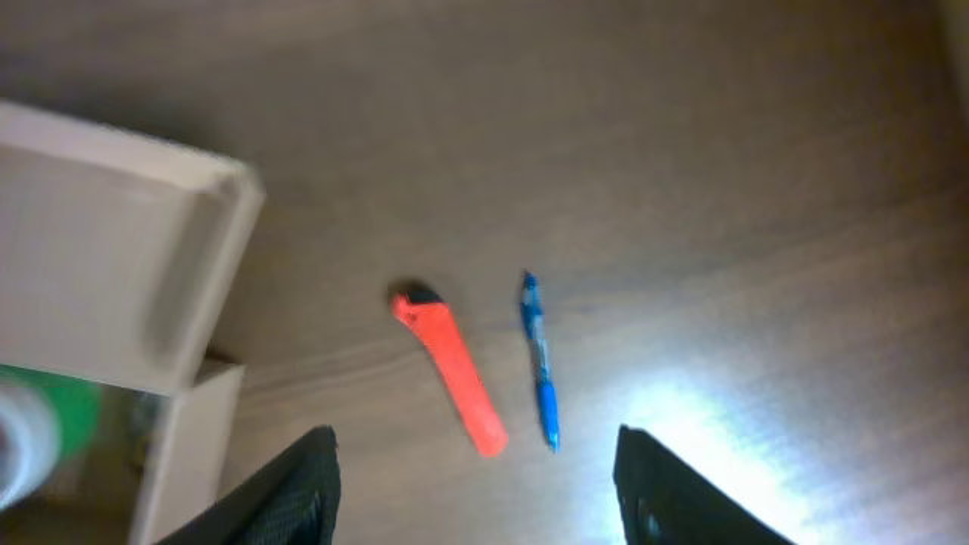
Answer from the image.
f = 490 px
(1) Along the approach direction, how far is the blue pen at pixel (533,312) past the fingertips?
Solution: roughly 27.2 centimeters
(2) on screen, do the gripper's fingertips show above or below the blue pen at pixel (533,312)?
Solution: below
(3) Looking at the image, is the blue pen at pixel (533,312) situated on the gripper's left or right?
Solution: right
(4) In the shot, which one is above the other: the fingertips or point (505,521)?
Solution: the fingertips
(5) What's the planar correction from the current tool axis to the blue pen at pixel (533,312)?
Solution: 4.1 centimeters to the right, 12.2 centimeters down
